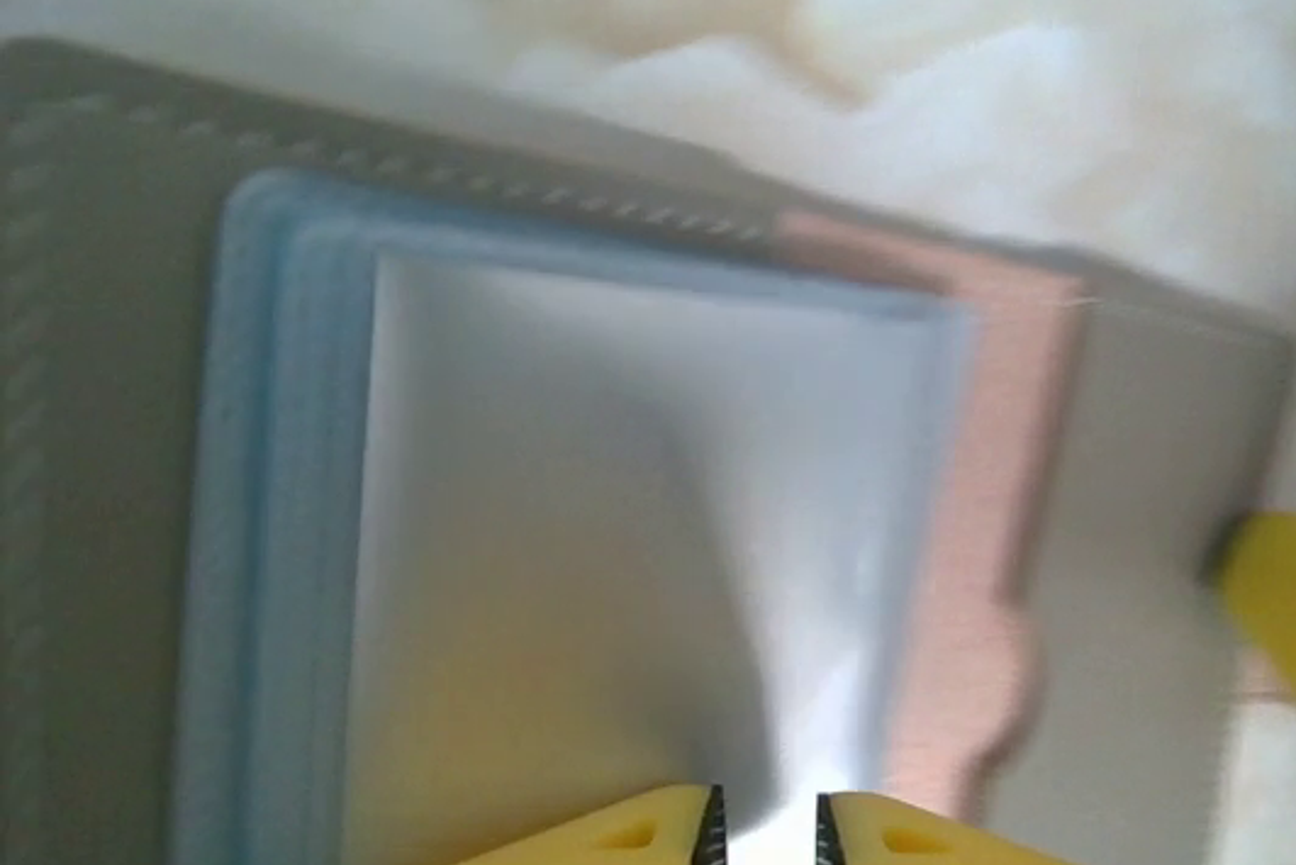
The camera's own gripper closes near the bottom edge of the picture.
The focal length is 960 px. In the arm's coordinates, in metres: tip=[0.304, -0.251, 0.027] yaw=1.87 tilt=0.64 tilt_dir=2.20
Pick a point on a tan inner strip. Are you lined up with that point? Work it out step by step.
Tan inner strip: at (975, 527)
Going straight down, the gripper lands at: (703, 775)
Offset right in the picture ~ 0.039 m
Offset up in the picture ~ 0.022 m
Picture right, in the arm's axes = (cos(yaw), sin(yaw)) = (cos(1.87), sin(1.87)) = (-0.295, 0.956)
Picture up, in the arm's axes = (-sin(yaw), cos(yaw)) = (-0.956, -0.295)
Move = offset right * picture right + offset up * picture up = 0.039 * (-0.295, 0.956) + 0.022 * (-0.956, -0.295) = (-0.033, 0.031) m
Target = tip + move = (0.304, -0.251) + (-0.033, 0.031) = (0.271, -0.220) m
Distance to move = sqrt((-0.033)**2 + 0.031**2) = 0.045 m
Lined up (within 0.02 m)? 0.045 >= 0.02, so no
